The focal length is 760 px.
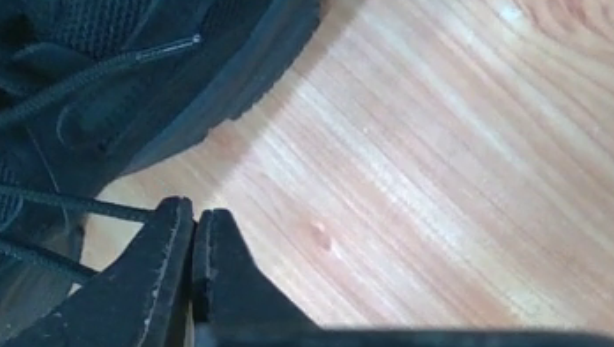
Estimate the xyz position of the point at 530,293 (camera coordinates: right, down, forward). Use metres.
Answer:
(0.060, 0.033, 0.217)

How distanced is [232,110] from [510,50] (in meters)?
0.078

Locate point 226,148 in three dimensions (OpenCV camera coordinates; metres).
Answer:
(-0.026, -0.008, 0.243)

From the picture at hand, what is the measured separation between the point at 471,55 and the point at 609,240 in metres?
0.059

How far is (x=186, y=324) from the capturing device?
10.3 centimetres

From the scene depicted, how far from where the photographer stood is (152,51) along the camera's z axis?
168 mm

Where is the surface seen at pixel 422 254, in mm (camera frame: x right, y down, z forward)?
(33, 23, 227)

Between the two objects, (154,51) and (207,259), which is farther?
(154,51)

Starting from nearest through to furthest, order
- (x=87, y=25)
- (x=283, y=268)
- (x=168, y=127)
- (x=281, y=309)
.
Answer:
1. (x=281, y=309)
2. (x=87, y=25)
3. (x=168, y=127)
4. (x=283, y=268)

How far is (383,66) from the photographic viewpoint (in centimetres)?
21.2

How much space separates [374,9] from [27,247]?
0.118 meters

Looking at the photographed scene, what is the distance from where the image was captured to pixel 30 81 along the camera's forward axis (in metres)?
0.165

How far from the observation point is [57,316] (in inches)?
3.53

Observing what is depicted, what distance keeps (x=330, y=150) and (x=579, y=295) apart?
0.255ft

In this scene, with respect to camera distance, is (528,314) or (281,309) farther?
(528,314)

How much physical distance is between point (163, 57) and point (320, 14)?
0.189 ft

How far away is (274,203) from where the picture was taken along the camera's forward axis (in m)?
0.242

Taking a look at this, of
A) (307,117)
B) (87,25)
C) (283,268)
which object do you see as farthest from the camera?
(283,268)

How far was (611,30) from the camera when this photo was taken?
0.611 ft

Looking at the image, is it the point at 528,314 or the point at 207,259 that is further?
the point at 528,314

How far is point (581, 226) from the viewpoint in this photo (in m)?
0.205

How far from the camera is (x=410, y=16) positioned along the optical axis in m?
0.204

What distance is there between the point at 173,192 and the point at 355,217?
0.217 ft
